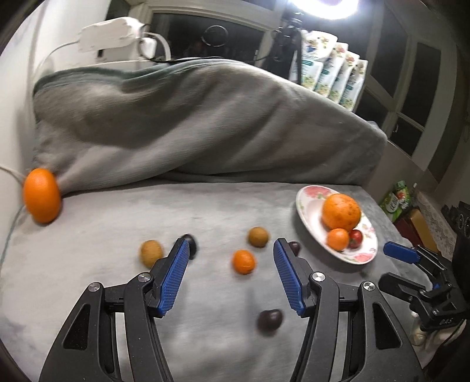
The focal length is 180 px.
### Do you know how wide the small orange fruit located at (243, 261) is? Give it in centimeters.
2.7cm, roughly.

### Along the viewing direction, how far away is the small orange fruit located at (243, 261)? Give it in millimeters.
About 186mm.

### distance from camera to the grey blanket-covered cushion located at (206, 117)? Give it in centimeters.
Around 24.0cm.

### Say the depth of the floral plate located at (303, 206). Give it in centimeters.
It's 27.9cm away.

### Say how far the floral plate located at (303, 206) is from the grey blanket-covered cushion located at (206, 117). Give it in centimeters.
My estimate is 20.3cm.

